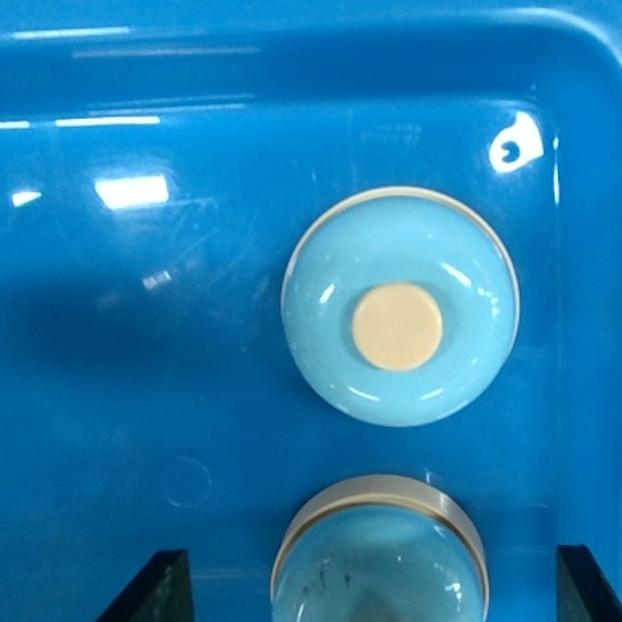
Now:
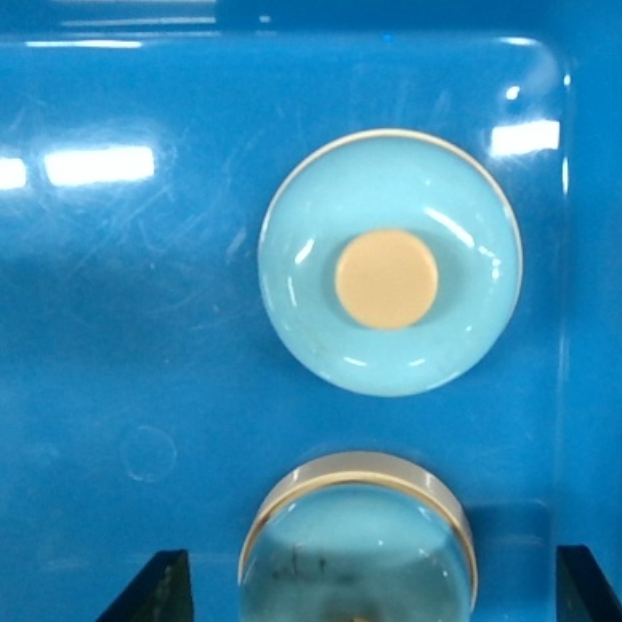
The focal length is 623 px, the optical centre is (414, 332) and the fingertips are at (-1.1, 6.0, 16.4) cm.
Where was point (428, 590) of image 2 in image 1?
[444, 601]
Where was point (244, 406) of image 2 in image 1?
[273, 436]
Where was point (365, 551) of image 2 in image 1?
[385, 566]
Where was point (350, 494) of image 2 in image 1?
[370, 514]
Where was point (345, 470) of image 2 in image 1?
[365, 492]
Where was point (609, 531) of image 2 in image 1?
[607, 533]
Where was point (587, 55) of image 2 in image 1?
[569, 114]
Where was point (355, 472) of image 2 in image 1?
[374, 494]
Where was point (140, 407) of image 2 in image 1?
[177, 440]
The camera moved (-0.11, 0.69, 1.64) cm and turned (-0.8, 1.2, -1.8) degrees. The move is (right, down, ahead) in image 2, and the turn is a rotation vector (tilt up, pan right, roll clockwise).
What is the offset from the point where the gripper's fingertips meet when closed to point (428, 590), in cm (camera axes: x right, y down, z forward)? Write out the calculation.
Match in image 1: (444, 601)
Lens distortion: small
Corrected for the turn = (444, 601) rotated by (0.8, -1.2, 1.8) degrees = (423, 591)
Shift in x = 423 − 428 = -5 px, too small to triangulate
Depth ≈ 14.4 cm
Right of the camera = (x − centre x) × depth ÷ focal length = (428 − 414) × 14.4 ÷ 623 = 0.3 cm
Down from the camera = (y − centre y) × depth ÷ focal length = (590 − 332) × 14.4 ÷ 623 = 6.0 cm
Offset = (right, down, depth) − fingertips = (0.3, 6.0, 14.4) − (-1.1, 6.0, 16.4) = (1.4, 0.0, -2.0) cm
Between the fingers? yes
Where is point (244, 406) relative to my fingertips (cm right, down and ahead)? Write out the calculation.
Match in image 1: (273, 436)
Lens distortion: small
Corrected for the turn = (273, 436) rotated by (0.8, -1.2, 1.8) degrees = (256, 423)
Shift in y = 423 − 406 = 17 px
Pixels from centre = 423 − 332 = 91 px
Depth = (focal length × move down − pixels from centre × move ahead) ÷ shift = (623 × 0.69 − 91 × 1.64) ÷ 17 = (429.87 − 149.24) ÷ 17 = 280.63 ÷ 17 = 16.5 cm
Right of the camera = (x − centre x) × depth ÷ focal length = (244 − 414) × 16.5 ÷ 623 = -4.5 cm
Down from the camera = (y − centre y) × depth ÷ focal length = (406 − 332) × 16.5 ÷ 623 = 2.0 cm
Offset = (right, down, depth) − fingertips = (-4.5, 2.0, 16.5) − (-1.1, 6.0, 16.4) = (-3.4, -4.0, 0.1) cm
Between the fingers? no
